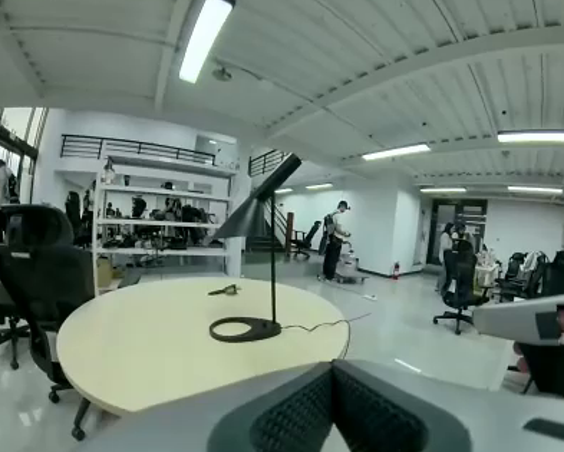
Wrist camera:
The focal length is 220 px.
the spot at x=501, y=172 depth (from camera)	3.55 m
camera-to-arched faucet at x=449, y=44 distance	No arched faucet visible
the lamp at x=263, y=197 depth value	0.63 m
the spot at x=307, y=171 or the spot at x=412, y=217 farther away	The spot at x=307, y=171
